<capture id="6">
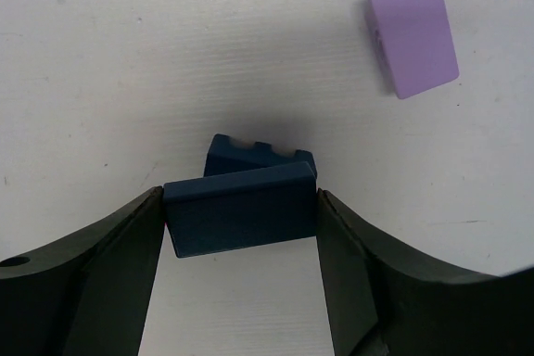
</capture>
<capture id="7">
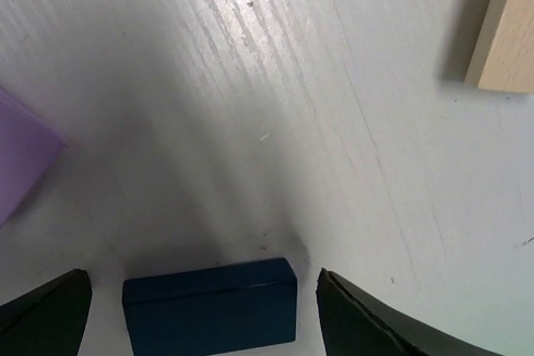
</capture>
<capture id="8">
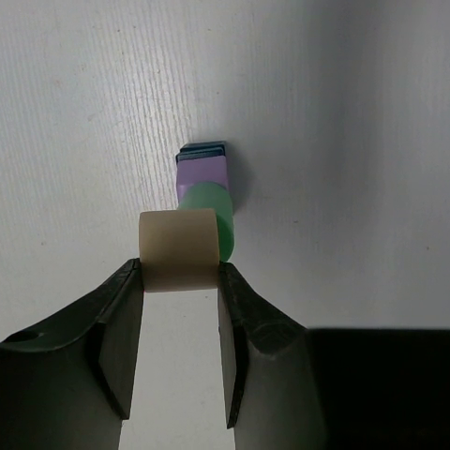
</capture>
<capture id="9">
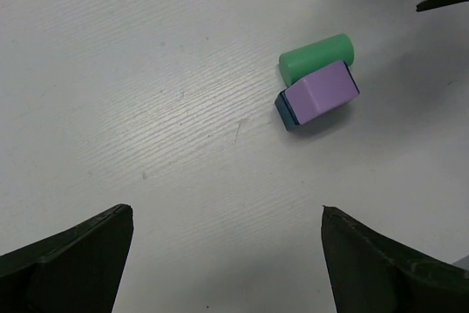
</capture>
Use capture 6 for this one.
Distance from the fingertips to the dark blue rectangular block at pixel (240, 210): 1cm.
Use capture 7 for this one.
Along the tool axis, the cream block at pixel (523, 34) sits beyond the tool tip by 3cm.
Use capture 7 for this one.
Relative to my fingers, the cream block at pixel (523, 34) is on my right.
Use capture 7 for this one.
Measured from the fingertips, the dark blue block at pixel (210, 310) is 1cm away.
